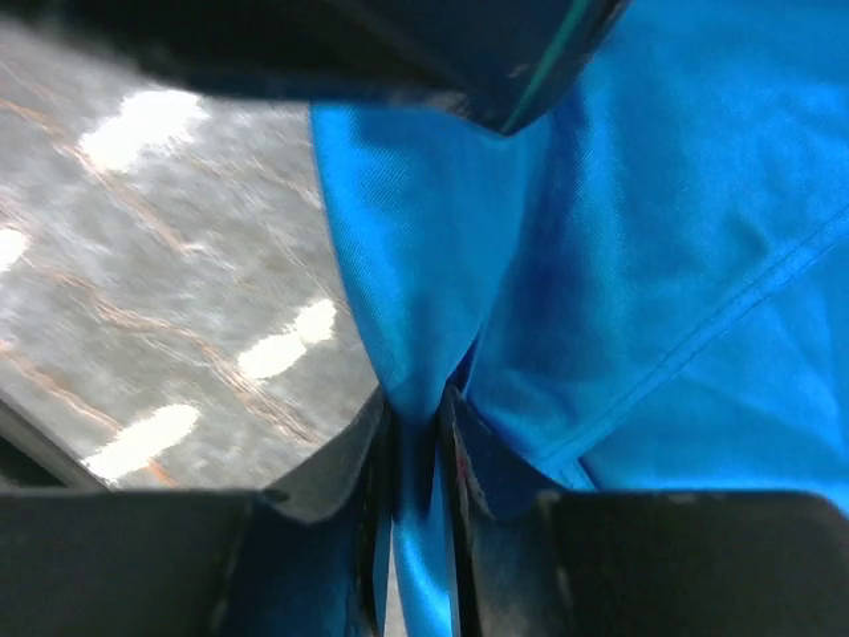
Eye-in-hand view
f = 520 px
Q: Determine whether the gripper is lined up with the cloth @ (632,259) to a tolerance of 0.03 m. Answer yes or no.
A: no
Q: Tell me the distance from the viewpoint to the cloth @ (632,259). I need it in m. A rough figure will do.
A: 0.13 m
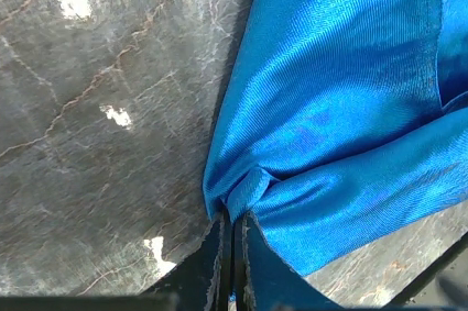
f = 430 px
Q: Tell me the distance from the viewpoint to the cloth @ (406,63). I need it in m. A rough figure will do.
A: 0.17 m
